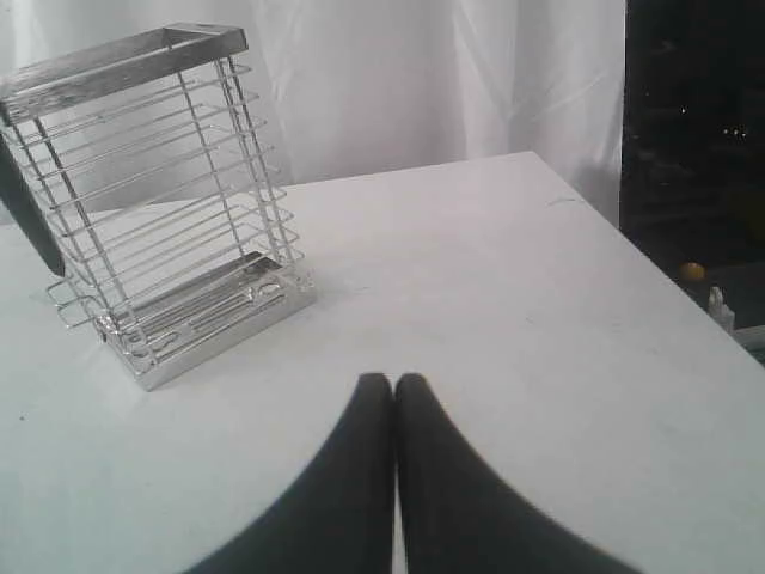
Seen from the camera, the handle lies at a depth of 37 cm.
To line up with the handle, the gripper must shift left.
